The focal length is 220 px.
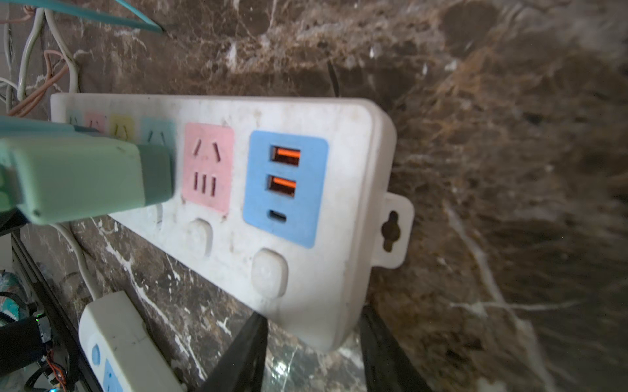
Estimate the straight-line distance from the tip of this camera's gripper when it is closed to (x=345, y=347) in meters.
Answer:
0.02

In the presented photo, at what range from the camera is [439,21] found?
7.7 centimetres

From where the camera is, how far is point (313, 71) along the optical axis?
102 mm

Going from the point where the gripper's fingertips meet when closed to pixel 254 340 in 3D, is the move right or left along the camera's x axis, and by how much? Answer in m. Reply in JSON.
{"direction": "left", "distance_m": 0.019}

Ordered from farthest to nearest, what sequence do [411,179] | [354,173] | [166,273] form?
1. [166,273]
2. [411,179]
3. [354,173]

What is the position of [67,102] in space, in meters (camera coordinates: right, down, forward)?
(-0.199, -0.069, 0.177)

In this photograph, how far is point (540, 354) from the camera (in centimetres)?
6.9

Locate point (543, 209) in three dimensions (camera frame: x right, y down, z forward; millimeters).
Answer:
(70, 4, 67)

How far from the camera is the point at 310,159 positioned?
0.07 meters

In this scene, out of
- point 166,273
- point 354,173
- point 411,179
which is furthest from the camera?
point 166,273

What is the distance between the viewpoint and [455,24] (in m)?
0.07

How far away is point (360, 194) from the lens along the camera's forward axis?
0.206ft

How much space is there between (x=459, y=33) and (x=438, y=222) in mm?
61

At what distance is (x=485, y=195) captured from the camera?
74mm

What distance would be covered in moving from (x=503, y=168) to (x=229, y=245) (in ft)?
0.33

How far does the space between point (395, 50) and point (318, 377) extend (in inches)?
5.70

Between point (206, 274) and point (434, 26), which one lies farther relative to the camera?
point (206, 274)

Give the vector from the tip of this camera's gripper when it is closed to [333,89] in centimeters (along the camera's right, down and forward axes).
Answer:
(1.0, -9.4, 0.3)

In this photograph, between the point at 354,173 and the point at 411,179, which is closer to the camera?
the point at 354,173

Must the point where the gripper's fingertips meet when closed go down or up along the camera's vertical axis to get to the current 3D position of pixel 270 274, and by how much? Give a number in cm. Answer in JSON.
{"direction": "up", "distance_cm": 2.4}

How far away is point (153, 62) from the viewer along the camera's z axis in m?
0.17

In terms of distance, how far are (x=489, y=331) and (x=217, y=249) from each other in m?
0.11

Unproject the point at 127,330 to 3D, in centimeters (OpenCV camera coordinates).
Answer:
(-16.1, 11.0, 18.9)

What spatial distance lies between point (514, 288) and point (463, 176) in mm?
37

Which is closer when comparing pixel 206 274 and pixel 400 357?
pixel 400 357

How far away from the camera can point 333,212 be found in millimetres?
67

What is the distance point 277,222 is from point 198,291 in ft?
0.40
